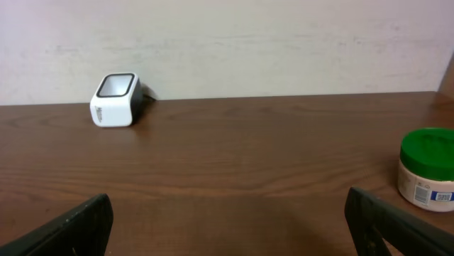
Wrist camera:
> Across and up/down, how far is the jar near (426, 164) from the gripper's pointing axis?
9.0 inches right / 2.9 inches down.
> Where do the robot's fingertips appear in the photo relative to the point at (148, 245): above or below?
Above.
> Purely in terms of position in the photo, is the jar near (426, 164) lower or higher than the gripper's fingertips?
Higher.
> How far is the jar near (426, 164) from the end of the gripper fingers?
Approximately 11.1 inches.
